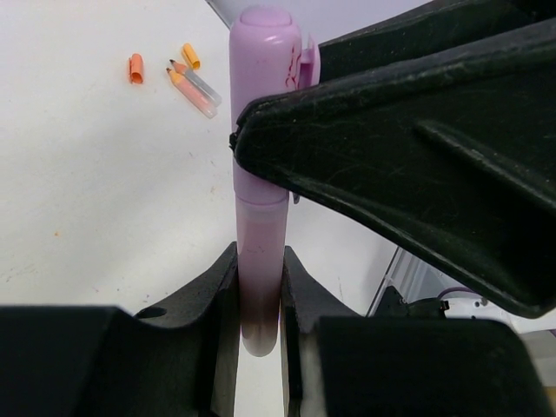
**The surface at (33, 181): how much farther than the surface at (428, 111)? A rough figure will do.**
0.31 metres

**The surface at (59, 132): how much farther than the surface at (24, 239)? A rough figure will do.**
0.06 metres

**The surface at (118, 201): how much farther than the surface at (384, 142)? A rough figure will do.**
0.36 metres

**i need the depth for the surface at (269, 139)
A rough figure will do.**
0.07 metres

